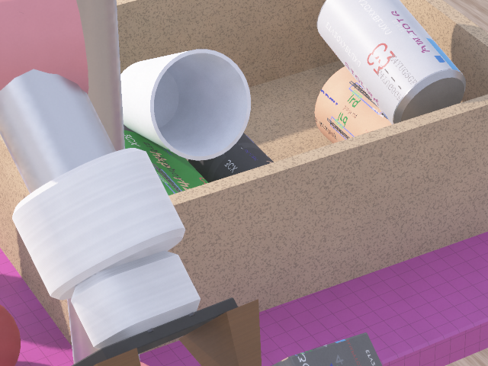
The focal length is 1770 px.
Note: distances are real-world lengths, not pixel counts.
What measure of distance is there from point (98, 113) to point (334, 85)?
44.4 cm

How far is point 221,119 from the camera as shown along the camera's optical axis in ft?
4.47

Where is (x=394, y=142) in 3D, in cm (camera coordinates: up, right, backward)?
(3.0, 11.1, -130.9)

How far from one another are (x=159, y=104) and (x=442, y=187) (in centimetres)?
23.5

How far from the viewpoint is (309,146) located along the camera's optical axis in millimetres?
1511

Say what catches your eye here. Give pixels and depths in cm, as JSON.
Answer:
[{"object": "cup", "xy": [187, 102], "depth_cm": 140.7}]

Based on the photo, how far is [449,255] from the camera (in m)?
1.38

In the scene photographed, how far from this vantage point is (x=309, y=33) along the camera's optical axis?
159.6 centimetres

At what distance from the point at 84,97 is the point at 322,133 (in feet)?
2.36

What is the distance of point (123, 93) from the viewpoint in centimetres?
137.0

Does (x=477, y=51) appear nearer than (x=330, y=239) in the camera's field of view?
No

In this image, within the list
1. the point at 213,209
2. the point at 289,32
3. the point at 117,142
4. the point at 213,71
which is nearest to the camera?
the point at 117,142

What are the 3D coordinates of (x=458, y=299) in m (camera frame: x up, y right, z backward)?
(-0.087, 0.161, -1.335)

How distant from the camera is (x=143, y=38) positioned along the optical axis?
1512 millimetres

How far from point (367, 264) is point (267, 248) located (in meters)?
0.10

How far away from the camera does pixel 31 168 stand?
810mm

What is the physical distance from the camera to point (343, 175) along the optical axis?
1301mm

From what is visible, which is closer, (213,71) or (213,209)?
(213,209)
